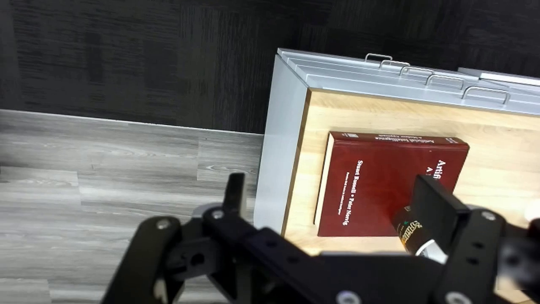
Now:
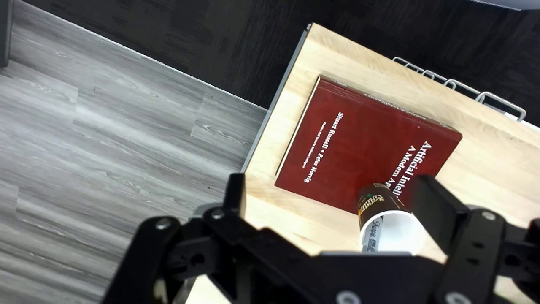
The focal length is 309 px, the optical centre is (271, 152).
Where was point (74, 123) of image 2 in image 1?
[82, 205]
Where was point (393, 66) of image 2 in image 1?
[391, 104]
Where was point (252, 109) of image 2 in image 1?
[247, 138]
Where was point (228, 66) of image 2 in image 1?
[213, 106]
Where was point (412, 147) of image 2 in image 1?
[429, 168]
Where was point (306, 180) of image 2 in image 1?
[344, 223]
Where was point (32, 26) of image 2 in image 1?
[13, 129]
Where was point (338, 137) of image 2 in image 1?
[363, 180]
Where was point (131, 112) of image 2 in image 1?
[134, 176]
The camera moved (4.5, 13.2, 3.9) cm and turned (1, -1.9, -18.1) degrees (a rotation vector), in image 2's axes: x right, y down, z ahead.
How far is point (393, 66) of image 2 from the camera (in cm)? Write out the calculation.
Match in image 1: (391, 104)
Lens distortion: small
Without the rotation = (391, 104) rotated by (-1, 1.9, 18.1) degrees = (411, 151)
Shift in y = 151 - 66 = 85 px
Pixels from centre = 151 - 152 = -1 px
Depth = (focal length * move down - pixels from centre * move ahead) / shift = (309 * 13.2 - (-1) * 3.9) / 85 = (4078.8 - (-3.9)) / 85 = 4082.7 / 85 = 48.0 cm
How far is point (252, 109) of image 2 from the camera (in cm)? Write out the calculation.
Match in image 1: (247, 138)
Lens distortion: small
Without the rotation = (247, 138) rotated by (-1, 1.9, 18.1) degrees = (262, 138)
Shift in y = 138 - 109 = 29 px
Pixels from centre = 138 - 152 = -14 px
Depth = (focal length * move down - pixels from centre * move ahead) / shift = (309 * 13.2 - (-14) * 3.9) / 29 = (4078.8 - (-54.6)) / 29 = 4133.4 / 29 = 142.5 cm
